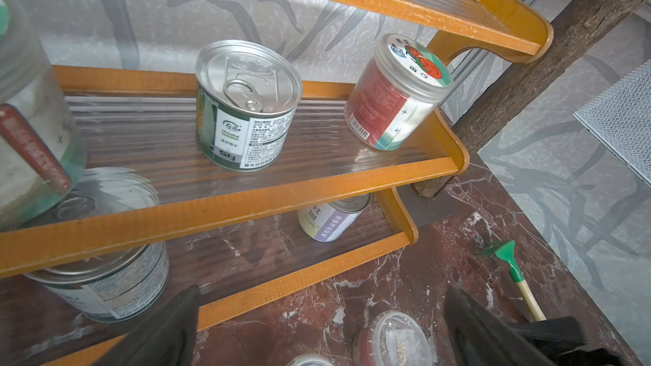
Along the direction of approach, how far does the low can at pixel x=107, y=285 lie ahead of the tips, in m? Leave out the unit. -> 0.048
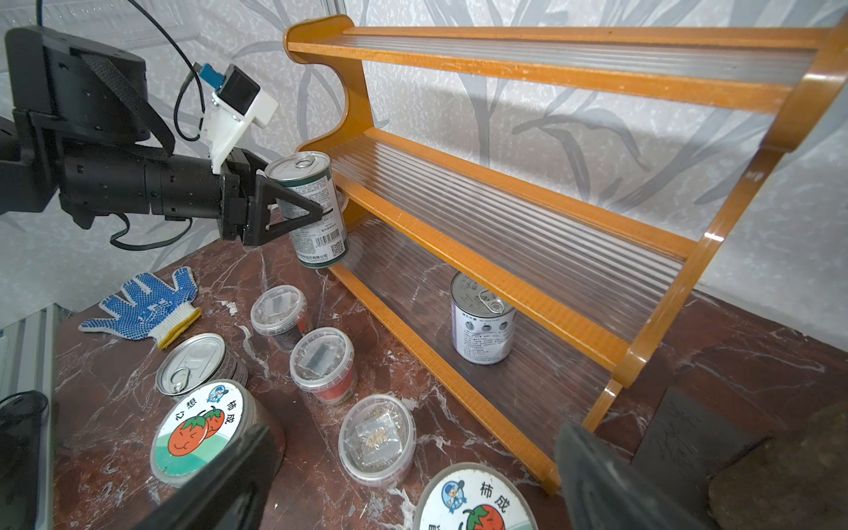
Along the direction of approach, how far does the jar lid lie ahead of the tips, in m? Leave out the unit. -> 0.115
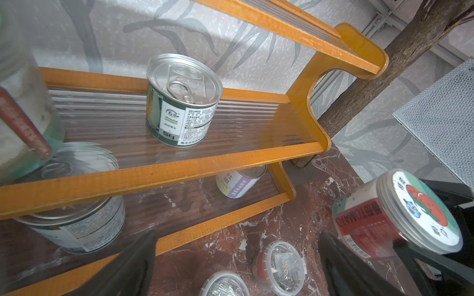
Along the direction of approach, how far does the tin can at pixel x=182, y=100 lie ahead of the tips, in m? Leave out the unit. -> 0.090
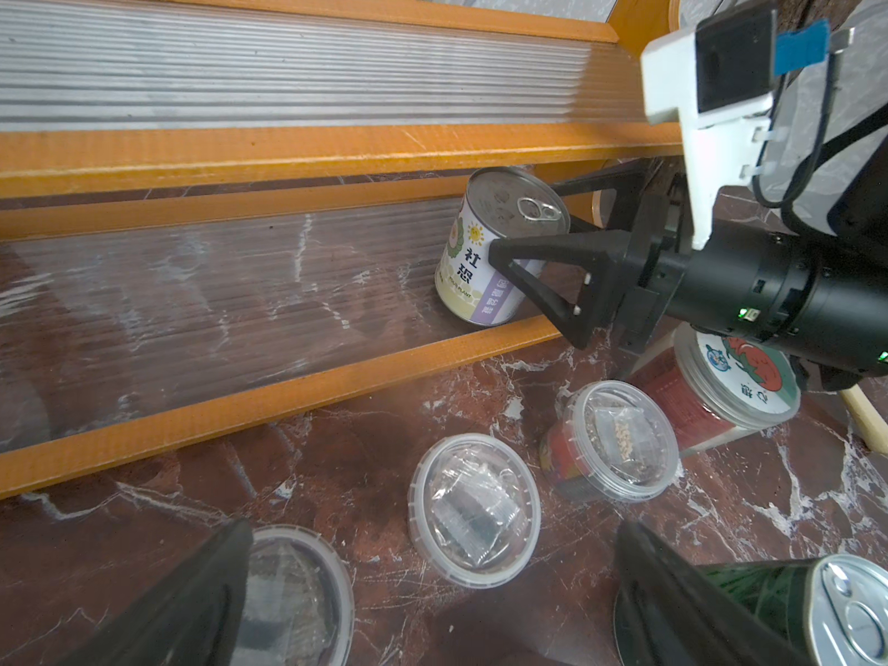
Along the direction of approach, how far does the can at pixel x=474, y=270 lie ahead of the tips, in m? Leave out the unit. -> 0.197
